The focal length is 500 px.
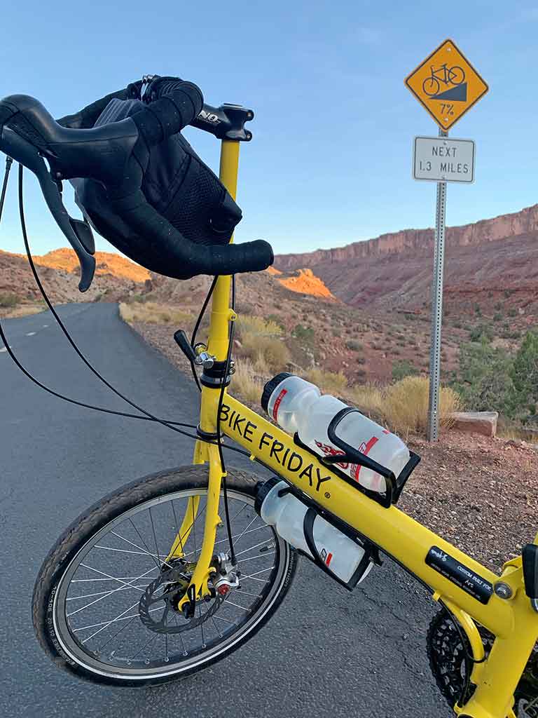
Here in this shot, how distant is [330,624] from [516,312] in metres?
49.5

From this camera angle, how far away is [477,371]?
13523 mm

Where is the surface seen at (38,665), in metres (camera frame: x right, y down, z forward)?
(-0.94, 1.25, 2.03)

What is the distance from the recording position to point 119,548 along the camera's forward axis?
2828 mm

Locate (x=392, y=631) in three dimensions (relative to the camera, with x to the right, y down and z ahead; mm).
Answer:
(545, 1200, 2203)

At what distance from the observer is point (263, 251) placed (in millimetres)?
1441

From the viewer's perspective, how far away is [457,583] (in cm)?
146

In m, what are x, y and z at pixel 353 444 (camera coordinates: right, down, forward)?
(0.26, 0.27, 1.56)

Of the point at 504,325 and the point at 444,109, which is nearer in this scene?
the point at 444,109

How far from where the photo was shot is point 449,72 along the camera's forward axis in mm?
4211

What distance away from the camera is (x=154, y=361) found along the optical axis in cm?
951

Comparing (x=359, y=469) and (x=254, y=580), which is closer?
(x=359, y=469)

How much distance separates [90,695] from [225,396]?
1.26 m

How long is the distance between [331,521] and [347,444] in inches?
10.9

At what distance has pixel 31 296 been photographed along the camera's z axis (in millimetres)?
60938

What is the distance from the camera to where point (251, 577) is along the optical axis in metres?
2.28

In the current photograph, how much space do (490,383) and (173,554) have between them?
10.1 meters

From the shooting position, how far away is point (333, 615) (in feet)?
7.63

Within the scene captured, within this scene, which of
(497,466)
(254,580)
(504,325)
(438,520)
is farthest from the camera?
(504,325)

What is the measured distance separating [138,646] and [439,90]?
4.52 m

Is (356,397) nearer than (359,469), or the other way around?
(359,469)

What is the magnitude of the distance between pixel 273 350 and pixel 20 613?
9.09 metres

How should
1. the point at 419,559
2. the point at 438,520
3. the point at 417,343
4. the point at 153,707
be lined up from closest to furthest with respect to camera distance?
the point at 419,559 < the point at 153,707 < the point at 438,520 < the point at 417,343
